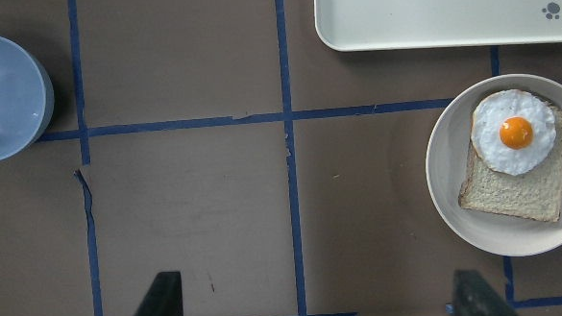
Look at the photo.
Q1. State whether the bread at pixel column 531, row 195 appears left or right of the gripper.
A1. That's right.

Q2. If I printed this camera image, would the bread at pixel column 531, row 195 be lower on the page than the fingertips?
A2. No.

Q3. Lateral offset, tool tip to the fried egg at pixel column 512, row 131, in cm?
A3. Probably 23.3 centimeters to the right.

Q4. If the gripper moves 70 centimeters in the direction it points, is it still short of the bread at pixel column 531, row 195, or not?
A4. No.

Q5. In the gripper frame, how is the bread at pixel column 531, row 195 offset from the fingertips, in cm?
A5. The gripper should go 26.3 centimeters to the right, 6.0 centimeters down and 32.8 centimeters forward.

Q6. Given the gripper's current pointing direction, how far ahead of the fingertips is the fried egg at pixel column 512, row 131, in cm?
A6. 31.9 centimeters ahead.

